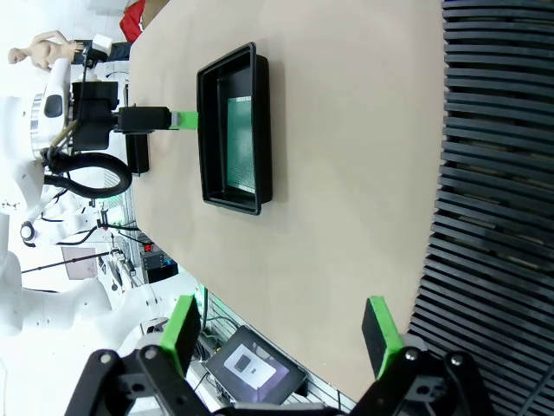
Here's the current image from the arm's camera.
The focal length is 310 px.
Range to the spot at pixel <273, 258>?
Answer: 38.2 centimetres
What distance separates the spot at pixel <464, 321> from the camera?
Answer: 17.3 centimetres
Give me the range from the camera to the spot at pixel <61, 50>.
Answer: 206.7 centimetres
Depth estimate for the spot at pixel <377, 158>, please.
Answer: 24.4 centimetres
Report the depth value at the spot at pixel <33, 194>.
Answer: 30.6 centimetres
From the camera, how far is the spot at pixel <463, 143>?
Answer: 17.1 centimetres
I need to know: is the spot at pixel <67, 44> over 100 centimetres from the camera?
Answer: Yes
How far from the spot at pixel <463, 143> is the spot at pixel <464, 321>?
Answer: 11.8 centimetres
